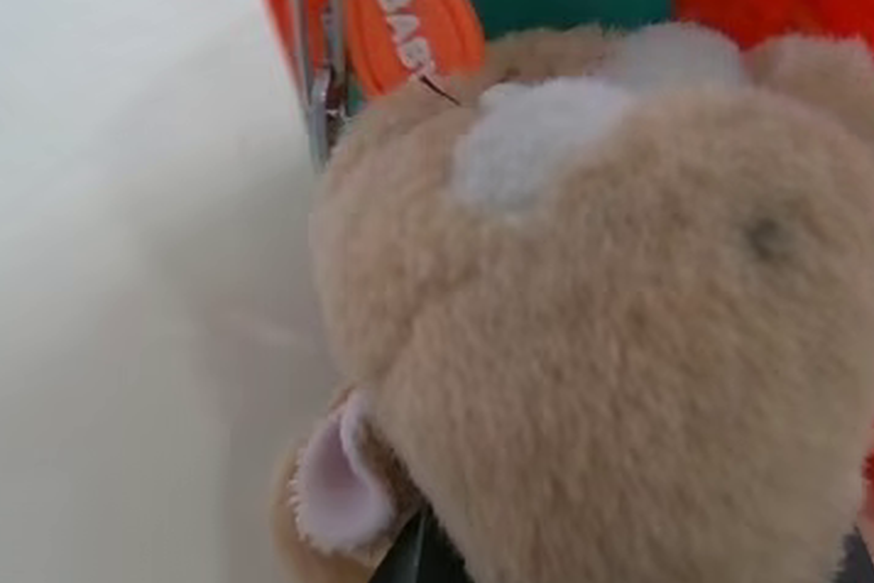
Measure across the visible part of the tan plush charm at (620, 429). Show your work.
Real size ≈ 4.2 cm
Opposite edges: (329, 338), (860, 504)
Size in pixels = √((860 - 329)² + (504 - 338)²) = 556 px
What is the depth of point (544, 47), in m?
0.092
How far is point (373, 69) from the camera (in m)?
0.095
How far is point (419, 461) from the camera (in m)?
0.070
